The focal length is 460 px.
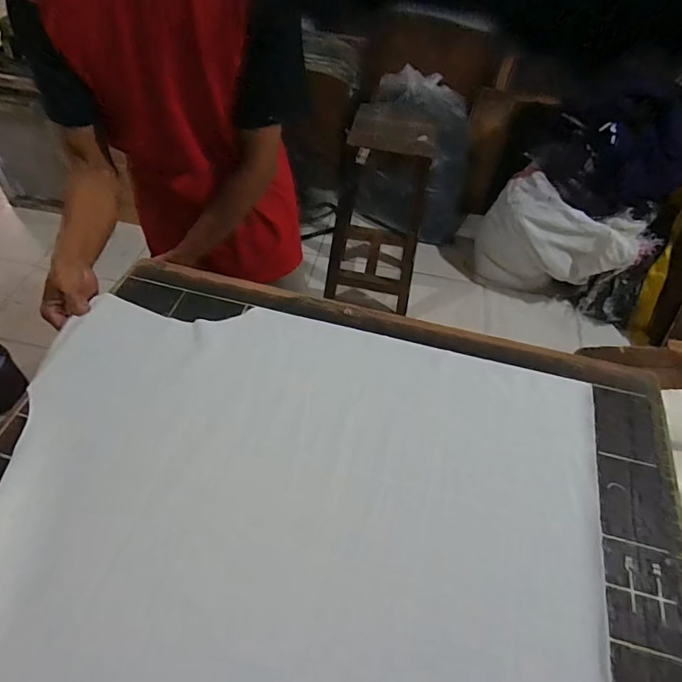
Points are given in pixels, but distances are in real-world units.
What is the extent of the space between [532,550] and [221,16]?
2.802 feet

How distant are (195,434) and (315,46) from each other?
7.111ft

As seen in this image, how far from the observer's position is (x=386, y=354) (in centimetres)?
63.4

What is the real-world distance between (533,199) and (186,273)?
63.83 inches

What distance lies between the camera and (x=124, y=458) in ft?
1.75

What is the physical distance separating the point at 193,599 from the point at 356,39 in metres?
2.36

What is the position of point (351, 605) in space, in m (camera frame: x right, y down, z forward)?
(0.011, 0.276, 0.475)

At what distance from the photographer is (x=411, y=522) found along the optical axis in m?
0.51

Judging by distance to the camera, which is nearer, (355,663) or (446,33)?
(355,663)

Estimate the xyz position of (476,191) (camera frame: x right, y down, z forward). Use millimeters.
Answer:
(743, -817, 2500)

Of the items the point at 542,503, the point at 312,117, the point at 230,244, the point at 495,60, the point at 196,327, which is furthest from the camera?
the point at 312,117

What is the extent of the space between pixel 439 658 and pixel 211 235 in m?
0.77

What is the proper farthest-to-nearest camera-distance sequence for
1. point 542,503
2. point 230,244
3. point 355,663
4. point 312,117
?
point 312,117 > point 230,244 > point 542,503 > point 355,663

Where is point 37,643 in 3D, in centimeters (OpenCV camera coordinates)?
(-27.9, 27.8, 41.9)

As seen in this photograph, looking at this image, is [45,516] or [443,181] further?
[443,181]

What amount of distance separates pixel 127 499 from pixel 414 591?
12.95 inches

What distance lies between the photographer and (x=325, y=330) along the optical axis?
0.66m

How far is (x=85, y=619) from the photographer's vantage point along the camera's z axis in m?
0.44

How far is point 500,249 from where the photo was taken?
6.610ft

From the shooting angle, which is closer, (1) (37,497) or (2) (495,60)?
(1) (37,497)

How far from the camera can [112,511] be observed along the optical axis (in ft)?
1.63

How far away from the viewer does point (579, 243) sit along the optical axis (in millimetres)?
1764

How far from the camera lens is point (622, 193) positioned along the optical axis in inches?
65.99
